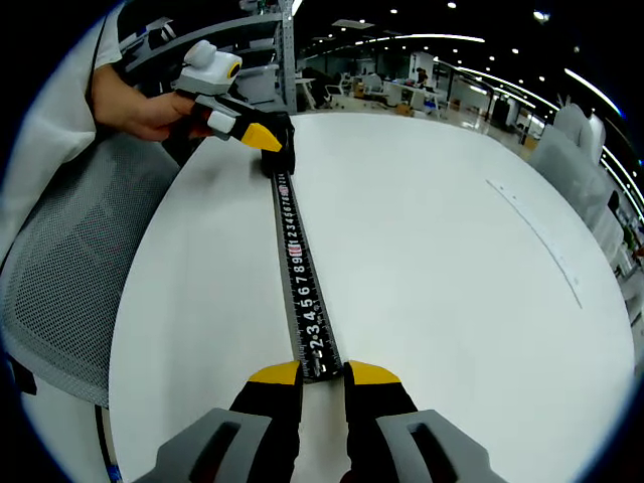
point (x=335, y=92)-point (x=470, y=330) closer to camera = point (x=470, y=330)
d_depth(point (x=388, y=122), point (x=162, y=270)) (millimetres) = 329
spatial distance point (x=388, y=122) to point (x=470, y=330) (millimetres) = 577
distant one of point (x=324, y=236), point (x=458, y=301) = point (x=324, y=236)
